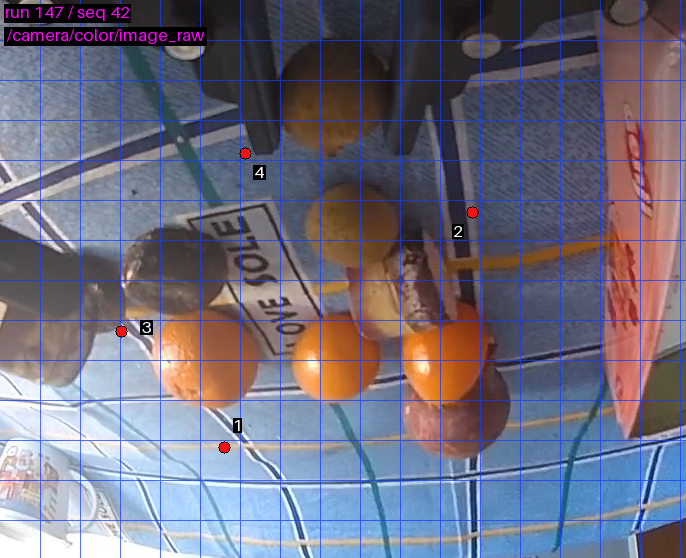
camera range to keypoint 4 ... 14.3cm
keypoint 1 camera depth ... 33.5cm
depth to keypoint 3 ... 22.4cm
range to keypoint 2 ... 15.7cm
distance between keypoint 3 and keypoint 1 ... 14.8cm
